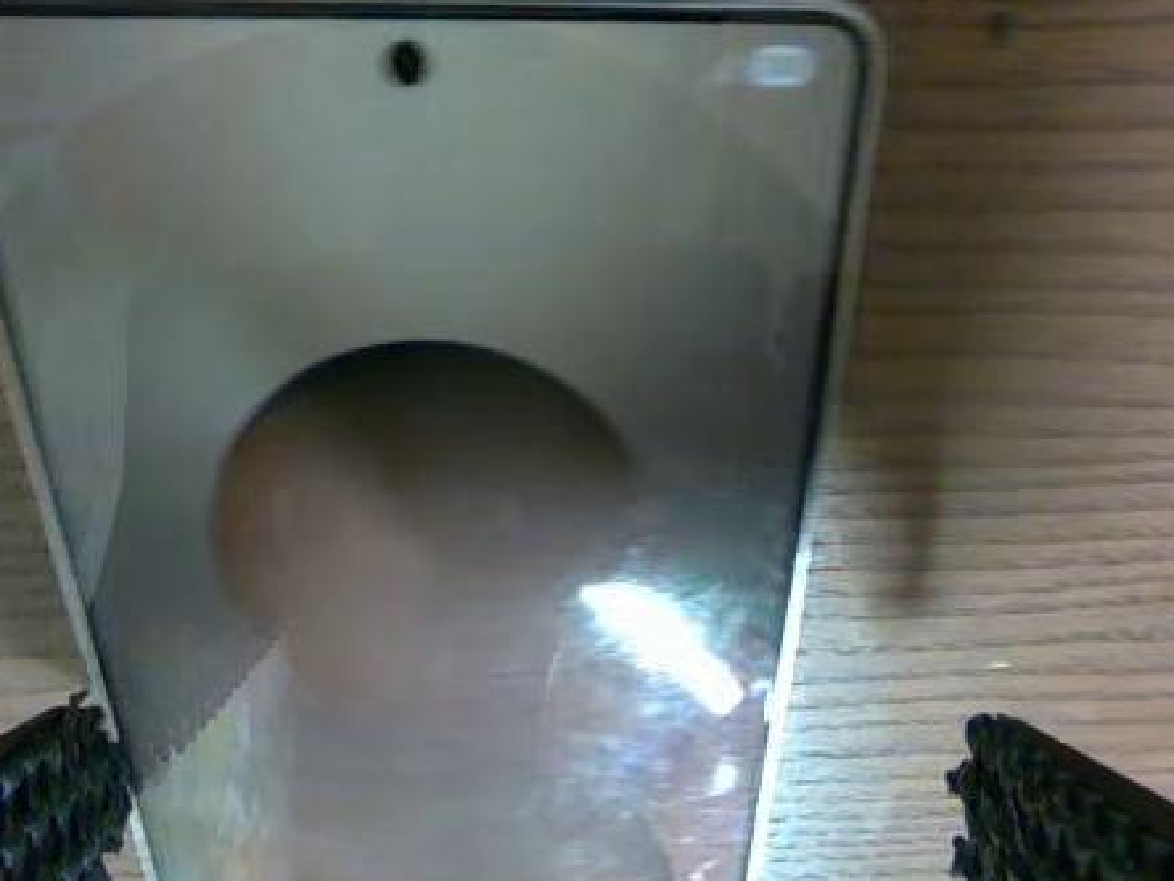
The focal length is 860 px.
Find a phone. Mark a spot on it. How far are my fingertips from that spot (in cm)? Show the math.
Where the fingertips would meet: at (551, 764), depth ≈ 9.5 cm
Phone: at (413, 242), depth ≈ 7.6 cm
Forward = object depth - fingertip depth = 7.6 - 9.5 = -1.9 cm
Right of the fingertips ≈ -1.2 cm
Down from the fingertips ≈ -5.3 cm
Distance = √(forward² + right² + down²) = √((-1.9)² + (-1.2)² + (-5.3)²) = 5.8 cm
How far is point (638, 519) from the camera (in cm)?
9.1
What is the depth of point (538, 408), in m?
0.085
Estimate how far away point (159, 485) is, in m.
0.085
